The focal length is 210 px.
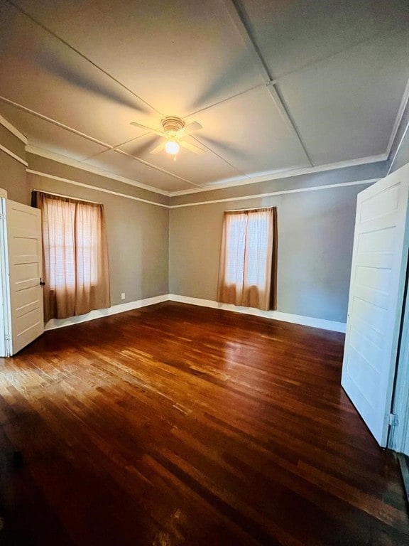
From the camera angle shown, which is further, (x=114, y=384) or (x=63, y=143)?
(x=63, y=143)

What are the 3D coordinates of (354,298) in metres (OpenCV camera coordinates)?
(1.49, 0.25, 2.10)

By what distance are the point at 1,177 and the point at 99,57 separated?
1.98 meters

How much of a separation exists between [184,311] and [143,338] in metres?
1.65

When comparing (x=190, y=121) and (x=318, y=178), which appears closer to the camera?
(x=190, y=121)

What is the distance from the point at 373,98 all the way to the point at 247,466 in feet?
10.8

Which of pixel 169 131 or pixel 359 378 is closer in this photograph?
pixel 359 378

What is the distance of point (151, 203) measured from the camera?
205 inches

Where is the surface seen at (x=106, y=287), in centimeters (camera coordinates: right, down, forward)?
(-197, 29, 429)

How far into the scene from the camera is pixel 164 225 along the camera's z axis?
18.5ft

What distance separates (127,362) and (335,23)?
352 centimetres

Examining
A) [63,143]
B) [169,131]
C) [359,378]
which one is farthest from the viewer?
[63,143]

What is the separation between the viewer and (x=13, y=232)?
104 inches

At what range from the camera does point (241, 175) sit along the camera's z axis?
4320 millimetres

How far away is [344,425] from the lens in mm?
1741

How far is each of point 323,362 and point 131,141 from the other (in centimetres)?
394

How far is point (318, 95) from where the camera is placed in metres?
2.05

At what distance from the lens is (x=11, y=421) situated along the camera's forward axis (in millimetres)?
1701

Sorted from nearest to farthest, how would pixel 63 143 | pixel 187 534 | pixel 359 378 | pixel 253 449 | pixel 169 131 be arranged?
pixel 187 534 → pixel 253 449 → pixel 359 378 → pixel 169 131 → pixel 63 143

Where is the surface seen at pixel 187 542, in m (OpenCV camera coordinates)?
(-0.08, 1.28, 1.01)

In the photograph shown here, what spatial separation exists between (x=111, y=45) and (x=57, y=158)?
2637 millimetres

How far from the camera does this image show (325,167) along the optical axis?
146 inches

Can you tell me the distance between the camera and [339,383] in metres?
2.29
